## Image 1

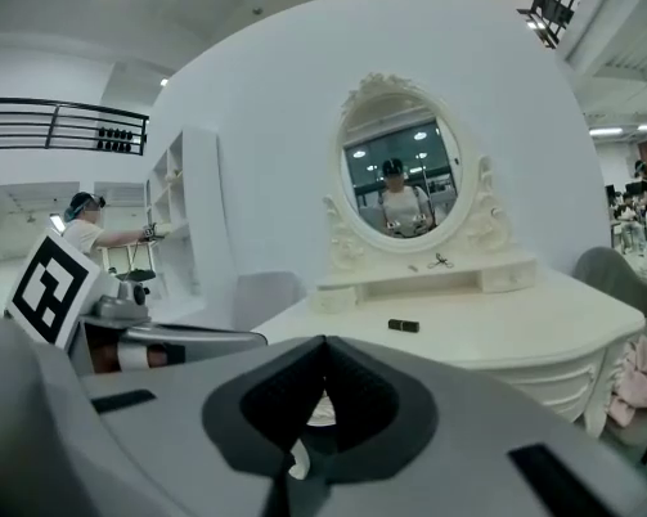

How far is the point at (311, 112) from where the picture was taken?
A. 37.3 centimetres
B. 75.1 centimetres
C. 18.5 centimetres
B
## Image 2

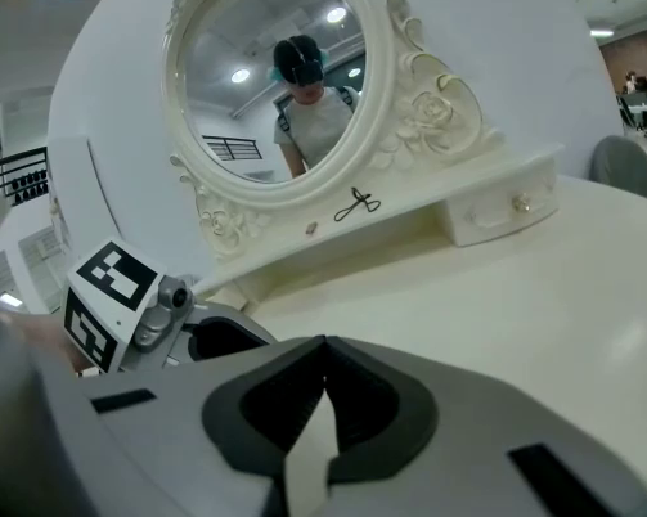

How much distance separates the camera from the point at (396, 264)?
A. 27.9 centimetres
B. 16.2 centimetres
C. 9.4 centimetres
A
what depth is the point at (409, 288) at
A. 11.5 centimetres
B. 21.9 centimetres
B
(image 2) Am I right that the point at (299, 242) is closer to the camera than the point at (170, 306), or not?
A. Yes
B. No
B
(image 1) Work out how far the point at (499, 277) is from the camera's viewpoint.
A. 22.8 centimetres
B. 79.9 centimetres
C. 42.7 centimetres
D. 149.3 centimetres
C
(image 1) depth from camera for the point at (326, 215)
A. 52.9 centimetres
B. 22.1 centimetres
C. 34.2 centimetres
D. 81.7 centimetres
D
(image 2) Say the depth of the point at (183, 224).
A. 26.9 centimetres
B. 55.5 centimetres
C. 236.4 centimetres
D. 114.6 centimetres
B
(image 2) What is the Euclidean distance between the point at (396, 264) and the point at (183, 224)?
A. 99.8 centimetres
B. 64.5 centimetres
B
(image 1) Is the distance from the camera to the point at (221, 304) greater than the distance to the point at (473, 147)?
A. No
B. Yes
B
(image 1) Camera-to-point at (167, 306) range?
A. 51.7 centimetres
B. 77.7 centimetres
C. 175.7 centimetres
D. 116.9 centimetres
D
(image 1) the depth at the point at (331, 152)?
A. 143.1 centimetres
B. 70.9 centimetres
B
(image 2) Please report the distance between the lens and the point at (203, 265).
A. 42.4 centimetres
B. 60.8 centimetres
B
